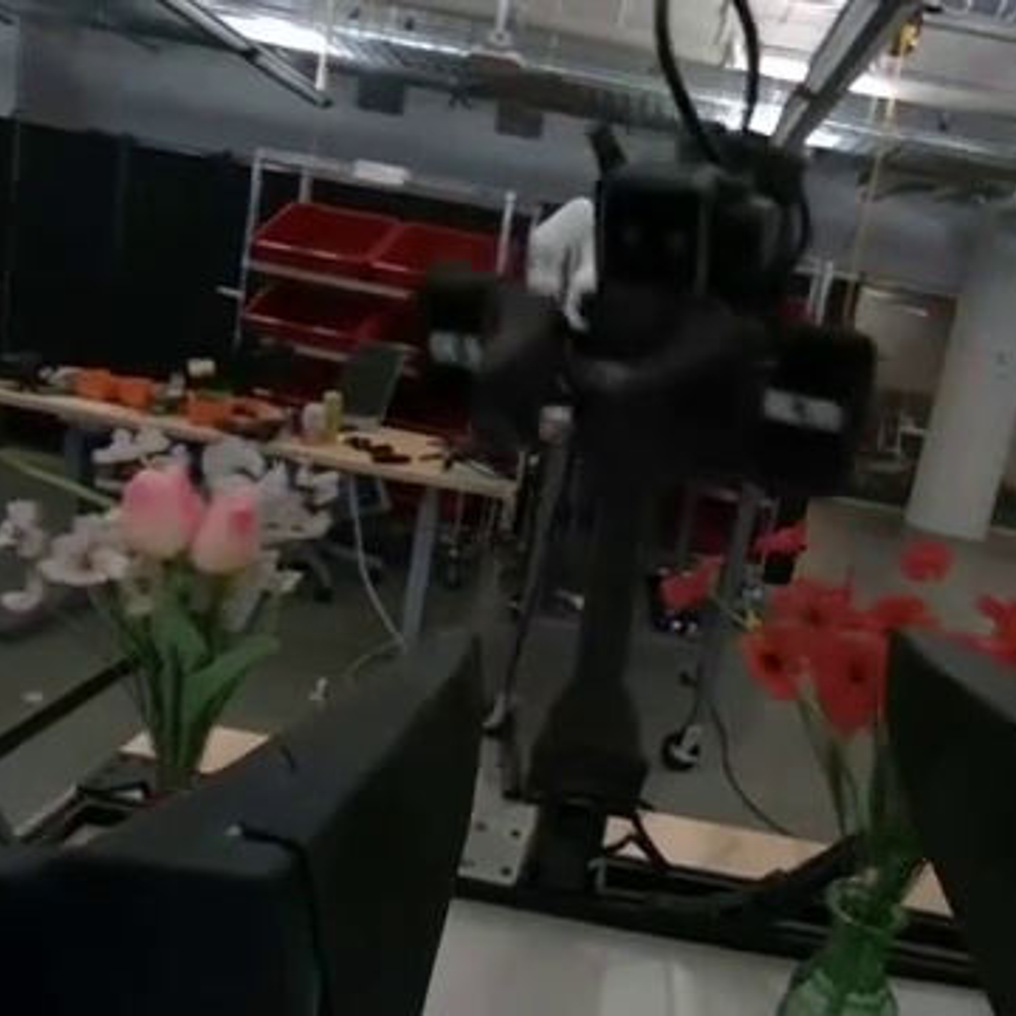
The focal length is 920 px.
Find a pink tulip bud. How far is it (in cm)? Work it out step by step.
Pixel: (165, 506)
Endpoints: (160, 469), (160, 557)
Size in pixels = 557 - 469 = 88 px
Real size ≈ 4.3 cm
Depth = focal length · real size / size in pixels = 920 · 4.3 / 88 = 45.0 cm
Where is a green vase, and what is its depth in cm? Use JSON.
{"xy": [842, 975], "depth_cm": 54.0}
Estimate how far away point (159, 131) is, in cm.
459.4
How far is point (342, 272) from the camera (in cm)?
378.8
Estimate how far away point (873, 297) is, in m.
5.06
